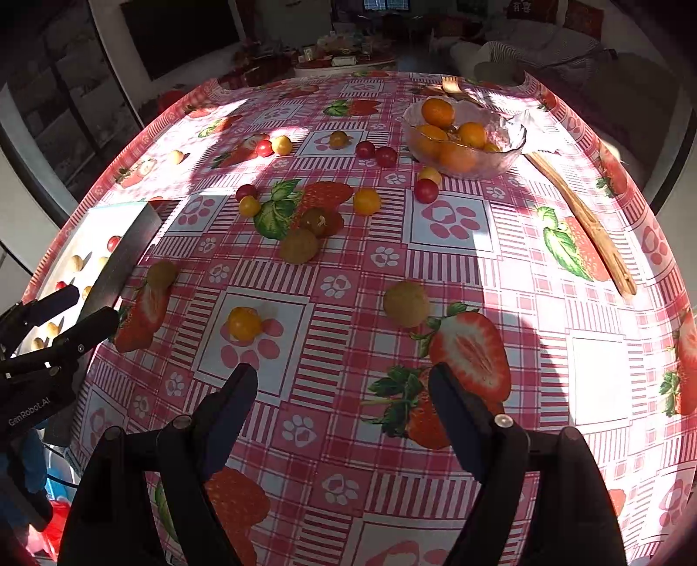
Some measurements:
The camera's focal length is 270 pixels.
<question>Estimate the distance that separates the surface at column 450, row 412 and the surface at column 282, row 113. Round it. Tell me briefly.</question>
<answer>Around 0.45 m, point to point.</answer>
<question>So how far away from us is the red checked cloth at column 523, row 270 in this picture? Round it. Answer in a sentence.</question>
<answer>I'd say 0.16 m.</answer>
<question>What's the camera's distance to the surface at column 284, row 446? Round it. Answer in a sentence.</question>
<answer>It's 0.13 m away.</answer>
